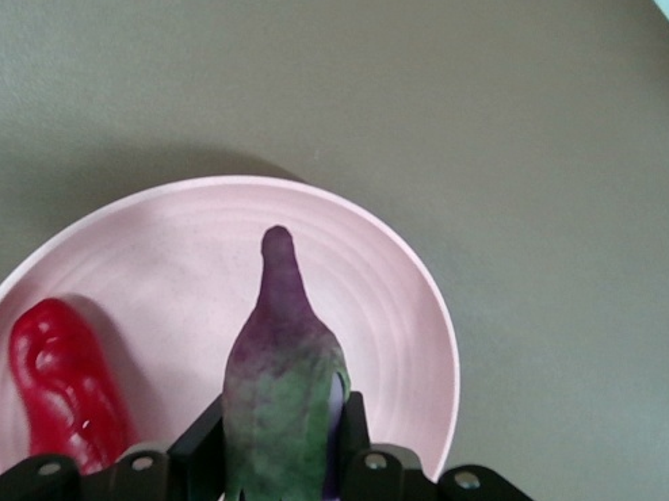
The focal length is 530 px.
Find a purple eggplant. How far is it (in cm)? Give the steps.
Pixel: (285, 378)
Opposite edges: (224, 393), (347, 395)
Apparent size = √((347 - 224)² + (395 - 393)²) = 123 px
True size ≈ 3.2 cm
Depth = focal length · true size / apparent size = 530 · 3.2 / 123 = 13.8 cm
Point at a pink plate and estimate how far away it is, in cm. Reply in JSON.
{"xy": [159, 267], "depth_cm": 20.2}
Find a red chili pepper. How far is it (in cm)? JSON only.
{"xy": [68, 391], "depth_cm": 17.4}
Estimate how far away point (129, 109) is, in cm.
19.3
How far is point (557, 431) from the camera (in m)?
0.305
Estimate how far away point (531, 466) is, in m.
0.303
